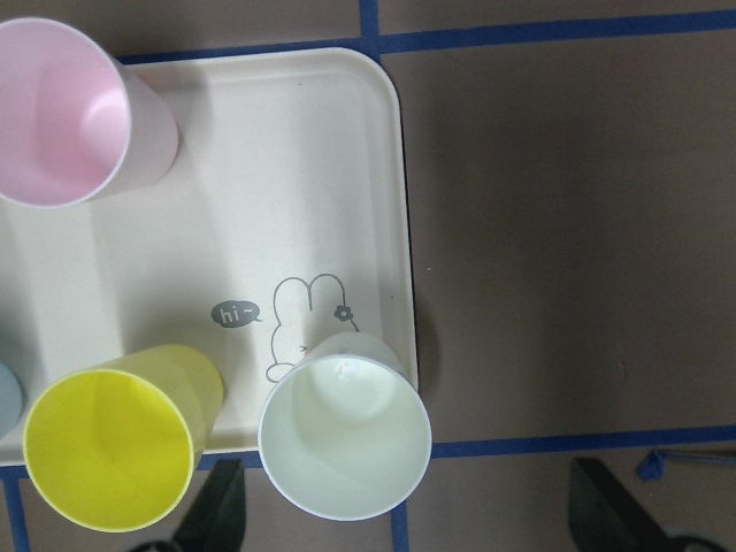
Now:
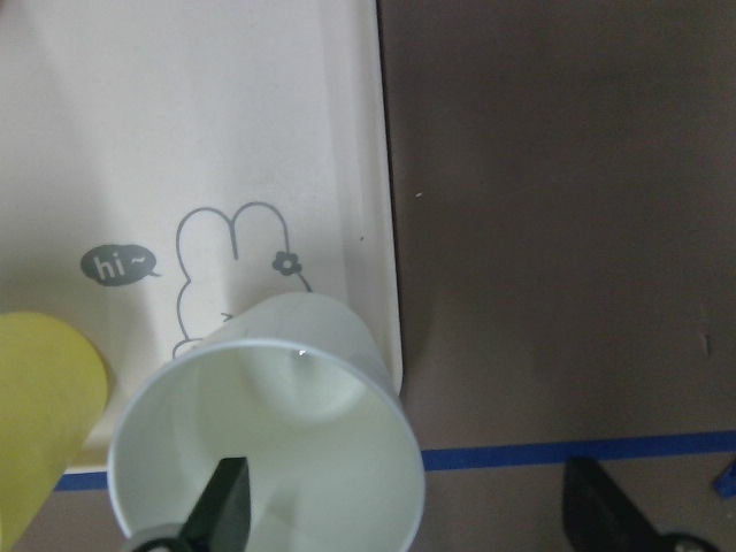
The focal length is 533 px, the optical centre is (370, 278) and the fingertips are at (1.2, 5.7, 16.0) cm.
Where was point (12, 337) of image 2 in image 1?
[178, 359]
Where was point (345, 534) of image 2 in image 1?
[386, 479]
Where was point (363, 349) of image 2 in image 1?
[395, 364]
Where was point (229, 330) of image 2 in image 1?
[314, 353]
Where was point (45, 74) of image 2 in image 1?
[199, 196]
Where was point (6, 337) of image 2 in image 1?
[176, 359]
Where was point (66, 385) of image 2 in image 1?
[208, 391]
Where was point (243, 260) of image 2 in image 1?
[315, 311]
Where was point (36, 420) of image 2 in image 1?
[201, 409]
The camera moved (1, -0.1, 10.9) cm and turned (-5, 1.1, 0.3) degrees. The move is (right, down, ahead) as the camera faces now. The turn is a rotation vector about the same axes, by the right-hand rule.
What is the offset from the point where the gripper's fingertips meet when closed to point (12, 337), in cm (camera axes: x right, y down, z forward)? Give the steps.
Match in image 1: (178, 359)
Lens distortion: small
Without the rotation = (178, 359) rotated by (5, -1.1, -0.3) degrees = (169, 313)
Shift in x = 169 − 12 = 157 px
Pixels from centre = 169 − 370 = -201 px
Depth = (focal length × move right − pixels from centre × move ahead) ÷ shift = (533 × 1 − (-201) × 10.9) ÷ 157 = (533 − (-2190.9)) ÷ 157 = 2723.9 ÷ 157 = 17.3 cm
Right of the camera = (x − centre x) × depth ÷ focal length = (12 − 370) × 17.3 ÷ 533 = -11.6 cm
Down from the camera = (y − centre y) × depth ÷ focal length = (337 − 278) × 17.3 ÷ 533 = 1.9 cm
Offset = (right, down, depth) − fingertips = (-11.6, 1.9, 17.3) − (1.2, 5.7, 16.0) = (-12.8, -3.8, 1.3) cm
Would closing now pinch that exact spot? no
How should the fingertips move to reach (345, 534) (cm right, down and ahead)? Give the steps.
Match in image 1: (386, 479)
Lens distortion: small
Without the rotation = (386, 479) rotated by (5, -1.1, -0.3) degrees = (376, 427)
Shift in y = 427 − 534 = -107 px
Pixels from centre = 427 − 278 = 149 px
Depth = (focal length × move down − pixels from centre × move ahead) ÷ shift = (533 × (-0.1) − 149 × 10.9) ÷ (-107) = (-53.3 − 1624.1) ÷ (-107) = -1677.4 ÷ (-107) = 15.7 cm
Right of the camera = (x − centre x) × depth ÷ focal length = (345 − 370) × 15.7 ÷ 533 = -0.7 cm
Down from the camera = (y − centre y) × depth ÷ focal length = (534 − 278) × 15.7 ÷ 533 = 7.5 cm
Offset = (right, down, depth) − fingertips = (-0.7, 7.5, 15.7) − (1.2, 5.7, 16.0) = (-1.9, 1.8, -0.3) cm
Would closing now pinch that exact spot? maybe
